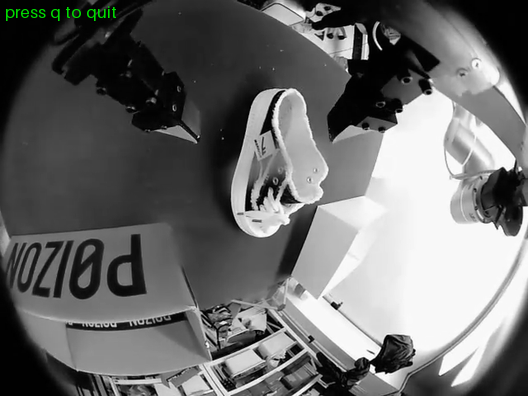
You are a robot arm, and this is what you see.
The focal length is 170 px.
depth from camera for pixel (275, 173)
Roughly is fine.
22 centimetres.

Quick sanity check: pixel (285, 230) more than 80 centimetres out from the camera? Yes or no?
No.

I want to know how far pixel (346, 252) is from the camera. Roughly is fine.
41 centimetres.

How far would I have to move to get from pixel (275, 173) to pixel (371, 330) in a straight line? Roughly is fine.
214 centimetres.

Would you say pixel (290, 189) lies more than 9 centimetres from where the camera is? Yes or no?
Yes.

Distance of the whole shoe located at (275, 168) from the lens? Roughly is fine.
22 centimetres.

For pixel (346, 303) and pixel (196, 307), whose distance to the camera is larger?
Pixel (346, 303).

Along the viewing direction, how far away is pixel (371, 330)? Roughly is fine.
121 centimetres.

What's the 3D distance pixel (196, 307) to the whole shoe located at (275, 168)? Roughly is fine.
18 centimetres.

